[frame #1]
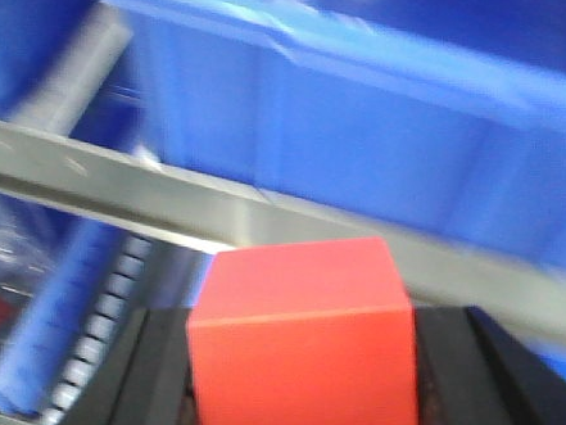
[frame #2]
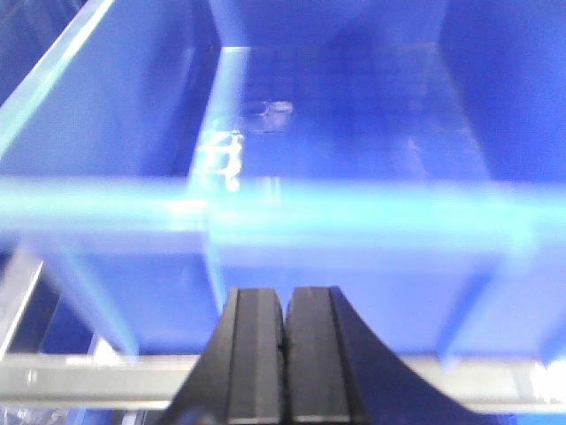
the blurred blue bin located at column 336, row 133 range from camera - 482 mm
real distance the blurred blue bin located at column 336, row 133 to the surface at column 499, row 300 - 287 mm
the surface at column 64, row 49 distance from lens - 271 mm
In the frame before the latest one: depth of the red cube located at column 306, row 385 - 102 mm
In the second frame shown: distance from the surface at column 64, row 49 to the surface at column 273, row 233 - 188 mm
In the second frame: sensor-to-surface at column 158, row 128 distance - 402 mm
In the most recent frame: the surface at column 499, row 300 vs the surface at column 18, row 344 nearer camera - The surface at column 499, row 300
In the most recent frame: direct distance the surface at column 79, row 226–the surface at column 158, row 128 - 228 mm
